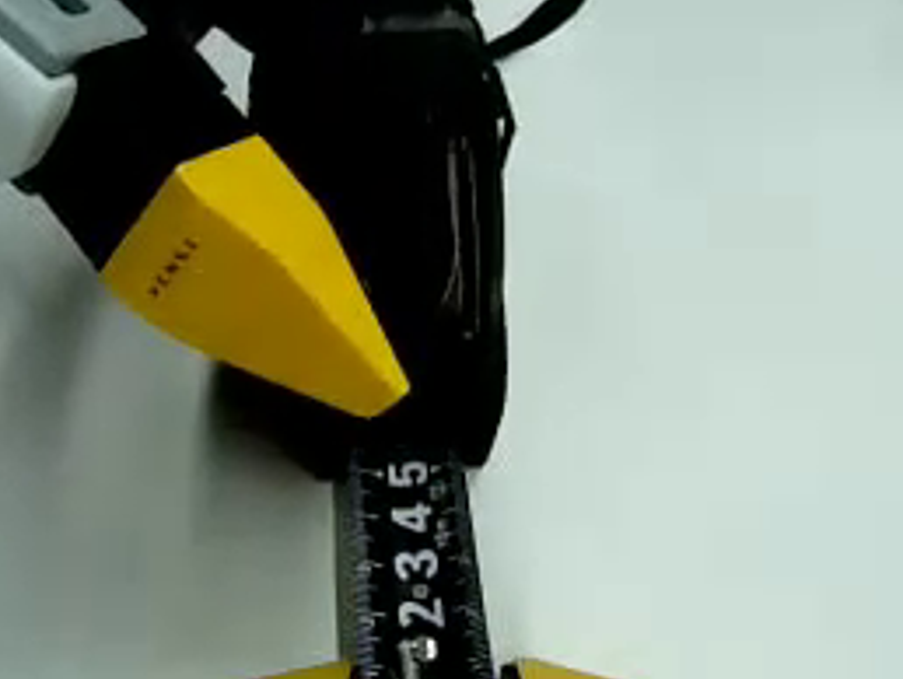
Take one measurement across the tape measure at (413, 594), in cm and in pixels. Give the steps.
True size ~ 2.4 cm
Edges: (340, 606), (479, 584)
Apparent size = sqrt((479 - 340)**2 + (606 - 584)**2) = 141 px
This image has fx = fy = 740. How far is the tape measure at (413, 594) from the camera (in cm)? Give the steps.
Depth = focal length * true size / apparent size = 740 * 2.4 / 141 = 12.6 cm
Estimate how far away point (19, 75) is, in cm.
8.7
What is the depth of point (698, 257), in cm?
20.3
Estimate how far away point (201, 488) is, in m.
0.159
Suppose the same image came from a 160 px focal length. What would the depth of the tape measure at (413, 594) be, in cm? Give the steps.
Depth = focal length * true size / apparent size = 160 * 2.4 / 141 = 2.7 cm
